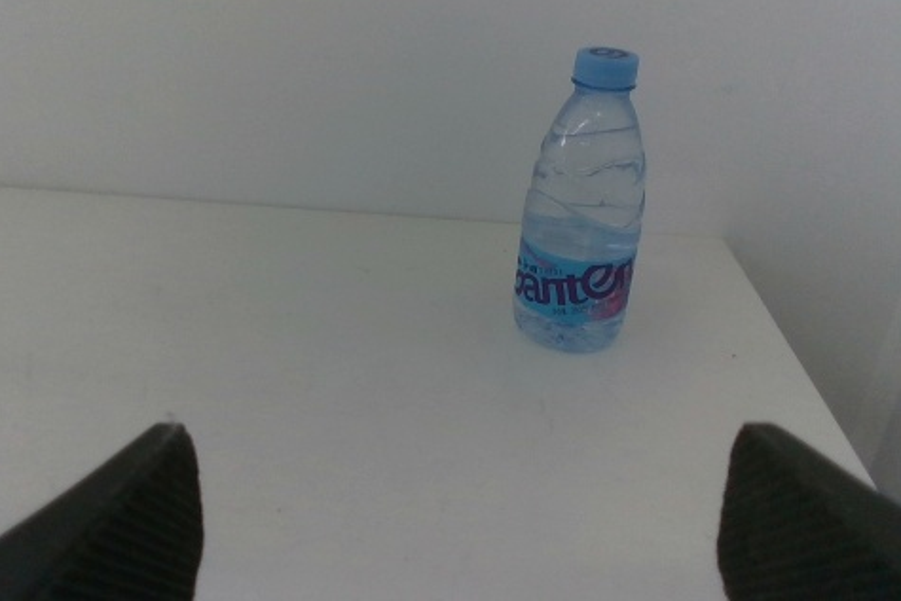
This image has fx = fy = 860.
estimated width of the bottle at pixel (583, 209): 0.060 meters
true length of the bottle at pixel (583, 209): 0.167 meters
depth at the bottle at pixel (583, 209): 0.448 meters
